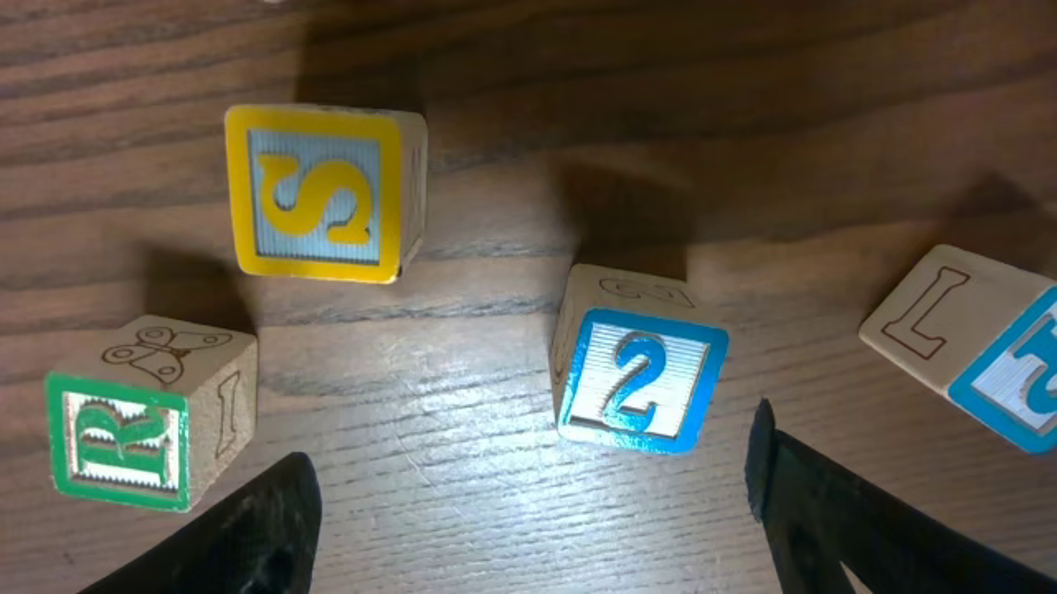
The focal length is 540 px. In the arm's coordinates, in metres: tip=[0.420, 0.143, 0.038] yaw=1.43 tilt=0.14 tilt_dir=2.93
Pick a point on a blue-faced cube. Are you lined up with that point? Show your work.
Blue-faced cube: pixel (1008, 357)
Where the gripper would land: (522, 378)
Gap right in the image ≈ 0.096 m
Gap up in the image ≈ 0.019 m
Image right, in the arm's axes = (cos(yaw), sin(yaw)) = (cos(1.43), sin(1.43)) = (0.140, 0.990)
Image up, in the arm's axes = (-sin(yaw), cos(yaw)) = (-0.990, 0.140)
Move = gap right × image right + gap up × image up = 0.096 × (0.140, 0.990) + 0.019 × (-0.990, 0.140) = (-0.005, 0.098) m
New position = tip + move = (0.420, 0.143) + (-0.005, 0.098) = (0.415, 0.241) m
Distance to move = √((-0.005)² + 0.098²) = 0.098 m
Lined up (within 0.02 m)? 0.098 ≥ 0.02, so no
